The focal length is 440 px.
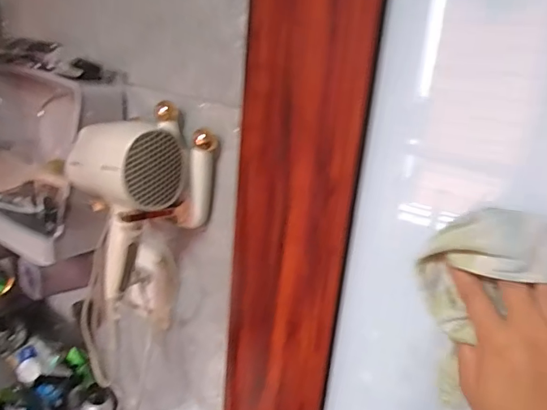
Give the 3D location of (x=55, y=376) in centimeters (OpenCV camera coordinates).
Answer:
(-37.7, 29.8, 79.2)

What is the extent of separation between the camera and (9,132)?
78.8 cm

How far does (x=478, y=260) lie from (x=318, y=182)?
0.531ft

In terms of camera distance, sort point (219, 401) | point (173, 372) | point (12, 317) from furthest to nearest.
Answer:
point (12, 317) → point (173, 372) → point (219, 401)

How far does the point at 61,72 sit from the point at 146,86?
10.7 centimetres

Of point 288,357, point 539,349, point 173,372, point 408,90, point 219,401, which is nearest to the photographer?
point 539,349

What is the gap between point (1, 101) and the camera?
78.9cm

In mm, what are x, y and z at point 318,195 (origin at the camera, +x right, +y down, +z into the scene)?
(45, -9, 433)

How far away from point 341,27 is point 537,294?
0.875 feet

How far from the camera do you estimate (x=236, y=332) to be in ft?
1.94

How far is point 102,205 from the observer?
55.0cm

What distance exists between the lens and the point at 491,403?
31.9 centimetres

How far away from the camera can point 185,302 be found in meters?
0.65

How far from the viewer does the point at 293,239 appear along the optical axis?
468mm

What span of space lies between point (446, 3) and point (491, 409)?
106.96 inches

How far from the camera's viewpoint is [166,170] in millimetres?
509

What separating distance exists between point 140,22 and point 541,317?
22.39 inches

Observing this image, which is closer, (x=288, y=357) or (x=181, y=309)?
(x=288, y=357)

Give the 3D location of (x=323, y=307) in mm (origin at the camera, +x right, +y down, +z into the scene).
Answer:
(53, 108, 466)

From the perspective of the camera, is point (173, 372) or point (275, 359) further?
point (173, 372)

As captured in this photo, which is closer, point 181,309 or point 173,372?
point 181,309

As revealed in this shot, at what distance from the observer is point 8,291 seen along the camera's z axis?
3.109 ft

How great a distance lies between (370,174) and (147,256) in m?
2.31
